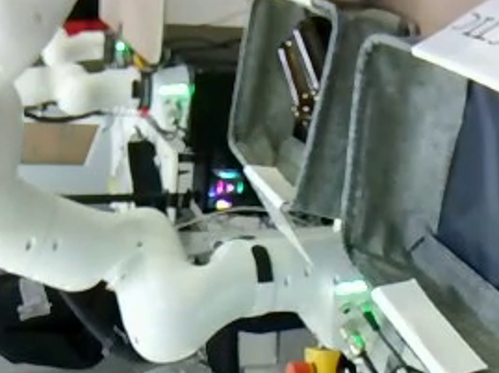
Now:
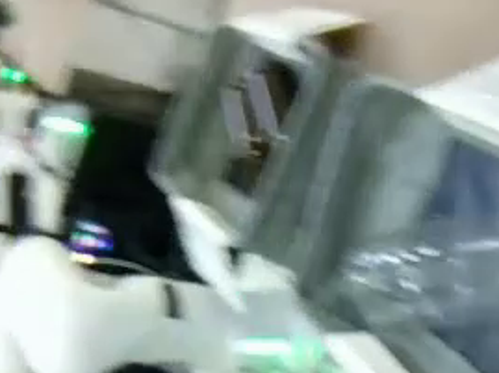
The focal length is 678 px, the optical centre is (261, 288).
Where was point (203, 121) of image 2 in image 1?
[265, 82]
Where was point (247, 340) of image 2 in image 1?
[340, 284]
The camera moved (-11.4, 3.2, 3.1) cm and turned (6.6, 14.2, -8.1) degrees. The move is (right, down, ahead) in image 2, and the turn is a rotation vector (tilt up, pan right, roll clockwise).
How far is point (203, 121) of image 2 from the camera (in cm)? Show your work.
In image 1: (265, 82)
Lens distortion: too large to triangulate
Depth ≈ 87.0 cm
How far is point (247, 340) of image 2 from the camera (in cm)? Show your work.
In image 1: (340, 284)
Lens distortion: small
Corrected for the turn = (340, 284) rotated by (-6.6, -14.2, 8.1) degrees = (166, 362)
Disparity in x = 166 − 247 = -81 px
Pixels from centre = 166 − 261 = -95 px
Depth = (focal length × move right − pixels from centre × move ahead) ÷ disparity = (678 × (-11.4) − (-95) × 3.1) ÷ (-81) = (-7729.2 − (-294.5)) ÷ (-81) = -7434.7 ÷ (-81) = 91.8 cm
